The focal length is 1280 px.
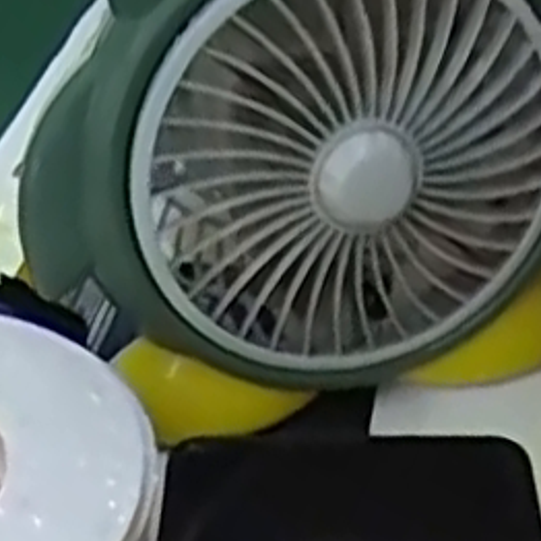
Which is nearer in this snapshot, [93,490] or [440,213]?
[93,490]

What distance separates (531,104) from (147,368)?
200mm

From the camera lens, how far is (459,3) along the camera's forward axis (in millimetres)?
514

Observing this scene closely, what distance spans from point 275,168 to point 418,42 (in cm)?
7.6

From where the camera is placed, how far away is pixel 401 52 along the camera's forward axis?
0.51 metres

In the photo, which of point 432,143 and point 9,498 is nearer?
point 9,498

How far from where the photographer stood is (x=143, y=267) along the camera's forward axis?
519 mm

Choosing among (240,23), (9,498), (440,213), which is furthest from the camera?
(440,213)

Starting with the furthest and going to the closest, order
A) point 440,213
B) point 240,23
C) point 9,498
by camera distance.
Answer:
point 440,213 > point 240,23 > point 9,498

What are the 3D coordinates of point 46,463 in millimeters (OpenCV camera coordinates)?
(-78, 67, 447)

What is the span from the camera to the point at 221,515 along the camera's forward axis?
1.917 ft

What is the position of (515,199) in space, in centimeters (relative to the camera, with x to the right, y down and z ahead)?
(10.5, -3.1, 54.8)

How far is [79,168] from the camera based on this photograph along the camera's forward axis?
1.673ft

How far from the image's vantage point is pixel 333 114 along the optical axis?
0.51 metres

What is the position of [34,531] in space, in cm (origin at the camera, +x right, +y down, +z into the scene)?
(-7.7, 8.5, 41.9)

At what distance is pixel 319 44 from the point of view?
1.624 feet

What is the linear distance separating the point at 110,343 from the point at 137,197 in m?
0.14

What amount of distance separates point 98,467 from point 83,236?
0.375ft

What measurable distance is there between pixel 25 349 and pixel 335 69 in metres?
0.16

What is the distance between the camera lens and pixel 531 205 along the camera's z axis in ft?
1.82

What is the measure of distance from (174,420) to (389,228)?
0.13 meters

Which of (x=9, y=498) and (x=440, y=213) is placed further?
(x=440, y=213)

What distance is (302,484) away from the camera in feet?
1.84
